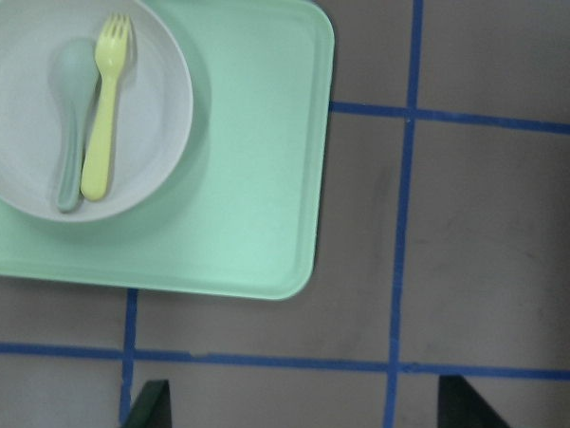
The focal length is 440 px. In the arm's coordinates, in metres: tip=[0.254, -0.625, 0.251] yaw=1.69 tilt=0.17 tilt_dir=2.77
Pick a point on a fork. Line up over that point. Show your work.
Fork: at (111, 46)
Spot straight below the gripper: (263, 304)
Offset right in the picture ≈ -0.128 m
Offset up in the picture ≈ 0.227 m
Picture right, in the arm's axes = (cos(yaw), sin(yaw)) = (cos(1.69), sin(1.69)) = (-0.119, 0.993)
Picture up, in the arm's axes = (-sin(yaw), cos(yaw)) = (-0.993, -0.119)
Move = offset right × picture right + offset up × picture up = -0.128 × (-0.119, 0.993) + 0.227 × (-0.993, -0.119) = (-0.210, -0.154) m
Target = tip + move = (0.254, -0.625) + (-0.210, -0.154) = (0.044, -0.779) m
Length of the move = √((-0.210)² + (-0.154)²) = 0.260 m
Already lined up (within 0.02 m)? 0.260 ≥ 0.02, so no
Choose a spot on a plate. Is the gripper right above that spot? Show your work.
Plate: at (12, 127)
Spot straight below the gripper: (263, 304)
Offset right in the picture ≈ -0.218 m
Offset up in the picture ≈ 0.162 m
Picture right, in the arm's axes = (cos(yaw), sin(yaw)) = (cos(1.69), sin(1.69)) = (-0.119, 0.993)
Picture up, in the arm's axes = (-sin(yaw), cos(yaw)) = (-0.993, -0.119)
Move = offset right × picture right + offset up × picture up = -0.218 × (-0.119, 0.993) + 0.162 × (-0.993, -0.119) = (-0.135, -0.236) m
Target = tip + move = (0.254, -0.625) + (-0.135, -0.236) = (0.119, -0.861) m
Length of the move = √((-0.135)² + (-0.236)²) = 0.272 m
Lined up (within 0.02 m)? 0.272 ≥ 0.02, so no
